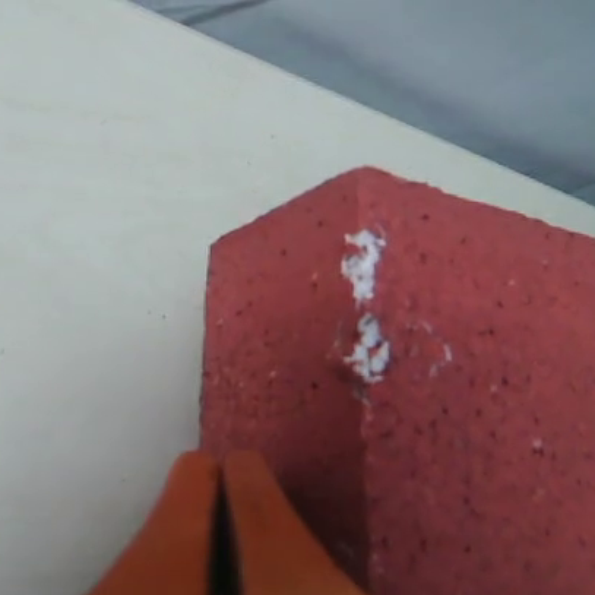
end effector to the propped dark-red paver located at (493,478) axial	1.0 cm
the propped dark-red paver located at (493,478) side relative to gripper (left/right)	Right
